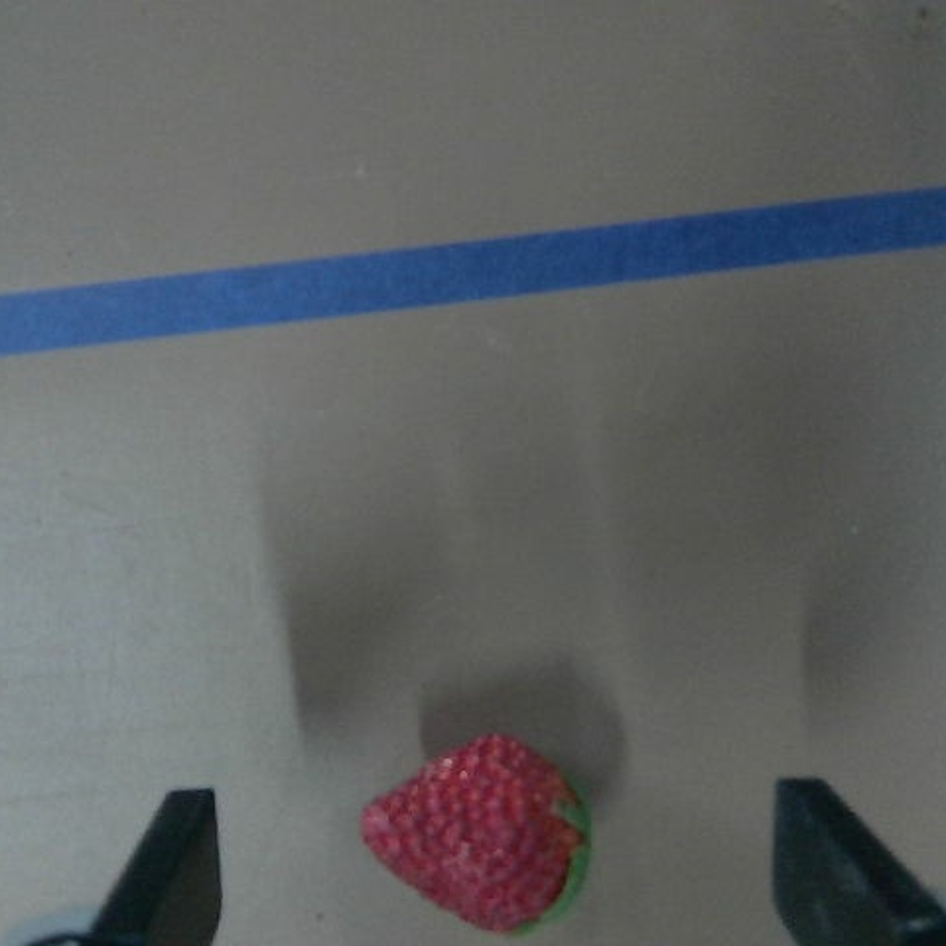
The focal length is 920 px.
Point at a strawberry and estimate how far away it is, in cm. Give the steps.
Location: (477, 860)
Endpoints: (416, 889), (568, 784)
Size in pixels = sqrt((568 - 416)^2 + (889 - 784)^2) = 185 px
Physical size ≈ 3.1 cm
Distance from the camera = focal length * physical size / size in pixels = 920 * 3.1 / 185 = 15.4 cm
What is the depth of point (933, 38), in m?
0.154
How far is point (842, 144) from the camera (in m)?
0.156
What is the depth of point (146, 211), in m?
0.152
